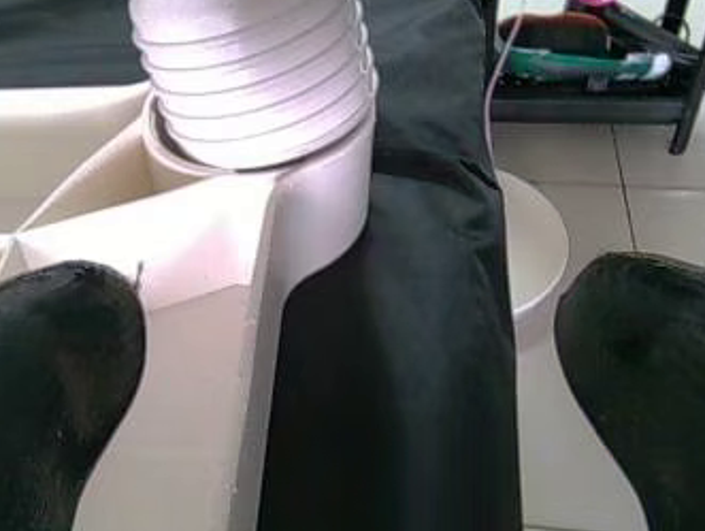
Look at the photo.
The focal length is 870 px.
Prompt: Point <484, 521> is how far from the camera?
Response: 188 mm.

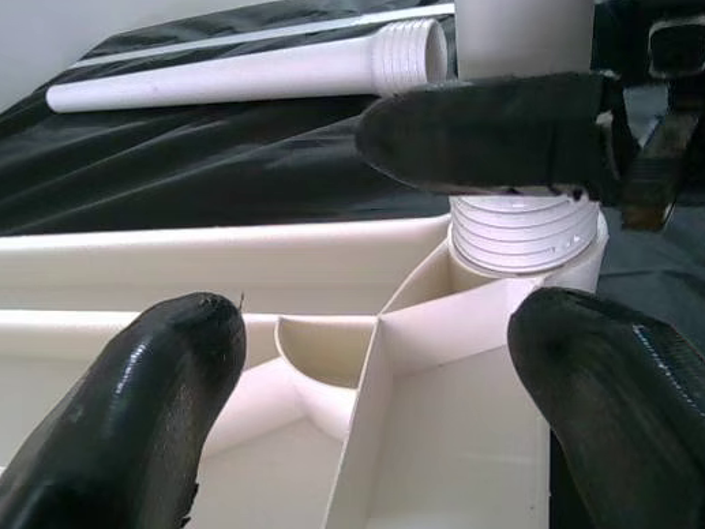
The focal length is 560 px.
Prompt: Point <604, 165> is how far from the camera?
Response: 126 mm.

